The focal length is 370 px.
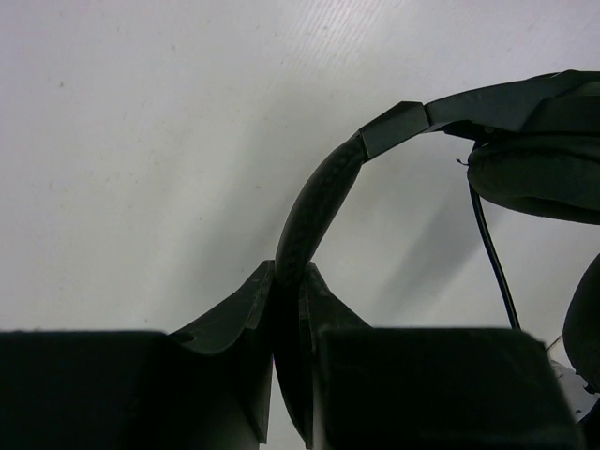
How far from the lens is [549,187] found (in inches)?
5.01

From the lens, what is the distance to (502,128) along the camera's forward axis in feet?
0.420

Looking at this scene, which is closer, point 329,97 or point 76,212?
point 329,97

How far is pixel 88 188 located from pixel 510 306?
42.9 cm

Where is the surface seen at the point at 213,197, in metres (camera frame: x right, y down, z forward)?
(-0.082, -0.030, 0.338)

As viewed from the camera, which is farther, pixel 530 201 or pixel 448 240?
pixel 448 240

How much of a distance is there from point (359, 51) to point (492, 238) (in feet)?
0.686

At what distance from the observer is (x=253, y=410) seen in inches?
3.32

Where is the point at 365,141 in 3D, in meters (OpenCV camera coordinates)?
(0.022, -0.032, 0.130)

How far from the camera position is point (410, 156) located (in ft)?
1.041

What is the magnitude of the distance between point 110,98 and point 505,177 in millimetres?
307

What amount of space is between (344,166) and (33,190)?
34.3cm

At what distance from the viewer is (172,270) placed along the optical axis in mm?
369

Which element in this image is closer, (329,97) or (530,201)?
(530,201)

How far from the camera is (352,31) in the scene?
281 mm

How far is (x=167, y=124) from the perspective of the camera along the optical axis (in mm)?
313

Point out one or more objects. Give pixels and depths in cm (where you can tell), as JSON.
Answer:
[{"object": "headband", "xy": [319, 202], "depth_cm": 12.5}, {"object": "cable", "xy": [495, 265]}, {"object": "earcup padding", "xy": [539, 178], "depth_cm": 12.8}]

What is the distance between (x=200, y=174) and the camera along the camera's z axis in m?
0.330
